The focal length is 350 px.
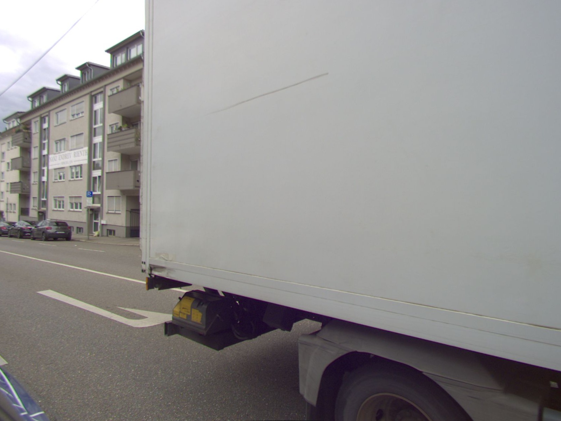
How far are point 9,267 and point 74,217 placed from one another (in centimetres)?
2375

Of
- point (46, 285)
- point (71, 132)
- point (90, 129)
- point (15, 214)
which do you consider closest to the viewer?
point (46, 285)

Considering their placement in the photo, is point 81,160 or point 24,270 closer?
point 24,270

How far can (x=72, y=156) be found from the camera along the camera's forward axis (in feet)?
106

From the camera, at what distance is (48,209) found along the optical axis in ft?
118

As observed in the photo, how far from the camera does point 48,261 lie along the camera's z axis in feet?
38.7

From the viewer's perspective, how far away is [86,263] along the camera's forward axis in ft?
38.0

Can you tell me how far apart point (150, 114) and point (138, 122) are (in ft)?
0.67

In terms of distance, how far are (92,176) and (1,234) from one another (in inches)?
403

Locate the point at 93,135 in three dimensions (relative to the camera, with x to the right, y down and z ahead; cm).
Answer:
(-1655, -620, 2991)

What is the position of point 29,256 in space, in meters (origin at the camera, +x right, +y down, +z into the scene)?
(-10.25, 1.77, 13.93)

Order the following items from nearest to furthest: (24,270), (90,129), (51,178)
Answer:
(24,270), (90,129), (51,178)

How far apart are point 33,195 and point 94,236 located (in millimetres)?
16632

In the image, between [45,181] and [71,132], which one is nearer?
[71,132]

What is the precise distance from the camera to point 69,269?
9.96 metres

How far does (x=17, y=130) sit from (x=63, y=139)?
14.3 metres

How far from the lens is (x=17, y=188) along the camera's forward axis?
1557 inches

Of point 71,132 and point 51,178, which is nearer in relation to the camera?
point 71,132

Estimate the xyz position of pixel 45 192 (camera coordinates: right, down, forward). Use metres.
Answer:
(-25.59, -1.87, 37.09)

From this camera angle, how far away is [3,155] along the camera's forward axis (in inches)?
1903

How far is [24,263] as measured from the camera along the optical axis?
1146 cm

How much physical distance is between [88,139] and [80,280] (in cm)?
2589

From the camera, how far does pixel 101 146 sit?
3050 centimetres
